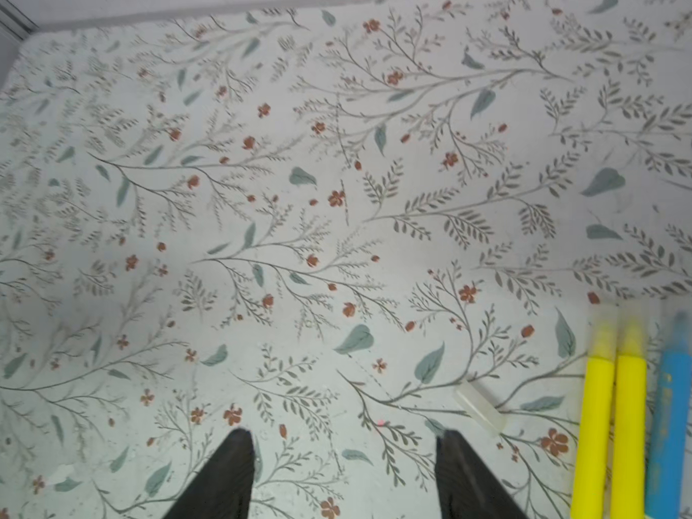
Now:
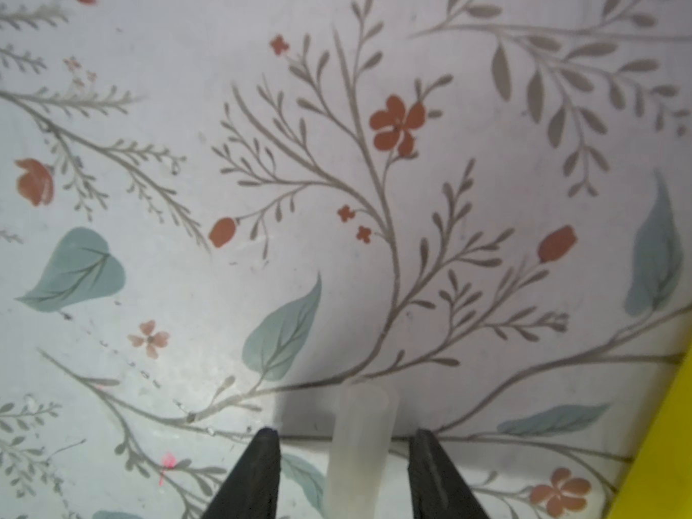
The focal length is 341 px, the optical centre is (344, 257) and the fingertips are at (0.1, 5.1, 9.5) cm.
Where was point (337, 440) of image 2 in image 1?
[453, 412]
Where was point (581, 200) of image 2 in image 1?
[532, 316]
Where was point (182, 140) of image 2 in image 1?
[398, 297]
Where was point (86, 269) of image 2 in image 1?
[360, 339]
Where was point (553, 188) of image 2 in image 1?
[522, 312]
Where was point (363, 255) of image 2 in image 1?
[459, 334]
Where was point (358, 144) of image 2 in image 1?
[455, 298]
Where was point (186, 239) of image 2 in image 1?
[397, 328]
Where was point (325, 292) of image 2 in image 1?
[446, 347]
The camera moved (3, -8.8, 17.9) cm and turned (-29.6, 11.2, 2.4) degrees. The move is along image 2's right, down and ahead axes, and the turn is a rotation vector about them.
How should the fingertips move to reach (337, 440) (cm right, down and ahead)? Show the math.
Match in image 1: (453, 412)
Lens distortion: small
Without the rotation = (453, 412) rotated by (29.6, -11.2, -2.4) degrees = (378, 221)
Shift in y = 221 - 440 = -219 px
Pixels from centre = 221 - 257 = -36 px
Depth = (focal length * move down - pixels from centre * move ahead) / shift = (341 * (-8.8) - (-36) * 17.9) / (-219) = (-3000.8 - (-644.4)) / (-219) = -2356.4 / (-219) = 10.8 cm
Right of the camera ~ -0.2 cm
Down from the camera ~ 5.4 cm
From the fingertips = (right, down, depth) - fingertips = (-0.2, 5.4, 10.8) - (0.1, 5.1, 9.5) = (-0.3, 0.3, 1.3) cm
If I closed now, would that point be between the fingertips? maybe
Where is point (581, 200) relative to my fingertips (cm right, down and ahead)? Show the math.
Match in image 1: (532, 316)
Lens distortion: small
Without the rotation = (532, 316) rotated by (29.6, -11.2, -2.4) degrees = (457, 130)
Shift in x = 457 - 581 = -124 px
Pixels from centre = 457 - 344 = 113 px
Depth = (focal length * move right - pixels from centre * move ahead) / shift = (341 * 3 - 113 * 17.9) / (-124) = (1023 - 2022.7) / (-124) = -999.7 / (-124) = 8.1 cm
Right of the camera = (x - centre x) * depth / focal length = (581 - 344) * 8.1 / 341 = 5.6 cm
Down from the camera = (y - centre y) * depth / focal length = (200 - 257) * 8.1 / 341 = -1.4 cm
From the fingertips = (right, down, depth) - fingertips = (5.6, -1.4, 8.1) - (0.1, 5.1, 9.5) = (5.5, -6.5, -1.4) cm
If I closed now, would that point be between the fingertips? no
